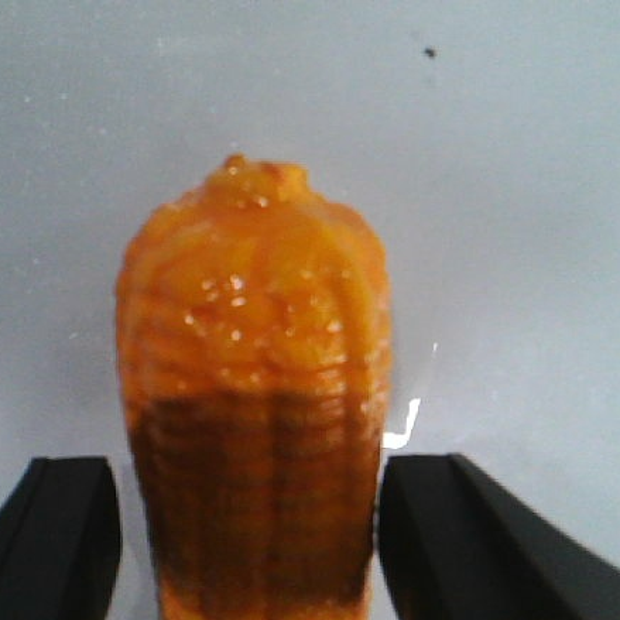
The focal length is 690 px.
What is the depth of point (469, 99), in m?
0.122
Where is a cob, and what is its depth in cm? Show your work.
Pixel: (253, 285)
Edge pixels: (124, 416), (383, 416)
Size in the image = 383 − 124 = 259 px
Real size ≈ 3.7 cm
Distance = focal length × real size / size in the image = 690 × 3.7 / 259 = 9.9 cm
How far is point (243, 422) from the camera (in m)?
0.092
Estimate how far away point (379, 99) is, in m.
0.123
